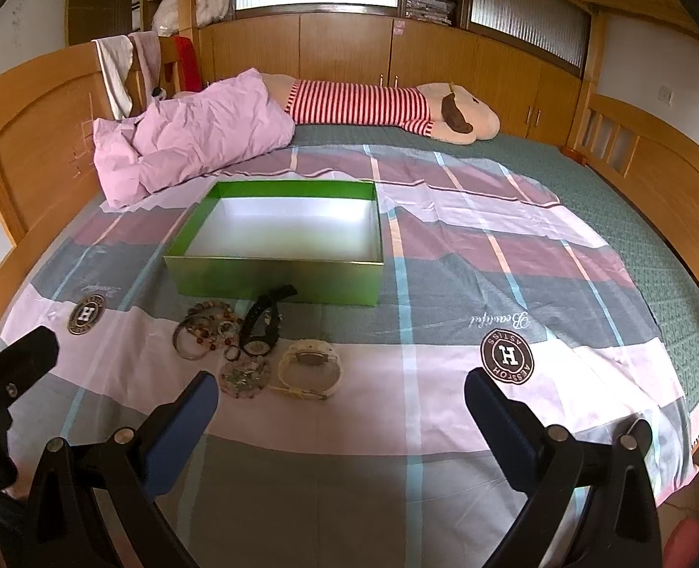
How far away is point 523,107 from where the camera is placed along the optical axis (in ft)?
3.571

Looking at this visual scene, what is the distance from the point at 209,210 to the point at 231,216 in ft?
0.200

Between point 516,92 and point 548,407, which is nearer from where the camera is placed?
point 548,407

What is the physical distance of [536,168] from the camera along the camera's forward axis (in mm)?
862

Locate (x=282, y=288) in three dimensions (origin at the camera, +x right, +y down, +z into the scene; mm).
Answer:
(-81, 5, 353)

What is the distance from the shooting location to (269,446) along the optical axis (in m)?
0.243

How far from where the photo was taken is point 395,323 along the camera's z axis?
359mm

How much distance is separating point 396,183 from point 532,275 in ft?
1.150

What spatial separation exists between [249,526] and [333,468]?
0.099 meters

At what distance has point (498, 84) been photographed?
3.349 feet

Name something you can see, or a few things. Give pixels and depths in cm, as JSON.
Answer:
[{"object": "cream watch", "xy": [309, 364], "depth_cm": 31.3}]

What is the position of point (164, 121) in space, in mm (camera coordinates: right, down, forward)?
(-465, -414, 557)

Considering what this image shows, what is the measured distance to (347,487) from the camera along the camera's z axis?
0.720ft

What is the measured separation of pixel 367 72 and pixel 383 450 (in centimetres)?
131.2

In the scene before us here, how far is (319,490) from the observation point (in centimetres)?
21.7

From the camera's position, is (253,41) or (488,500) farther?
(253,41)

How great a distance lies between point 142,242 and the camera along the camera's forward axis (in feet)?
1.471

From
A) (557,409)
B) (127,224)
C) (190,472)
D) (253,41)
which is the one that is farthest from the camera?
(253,41)
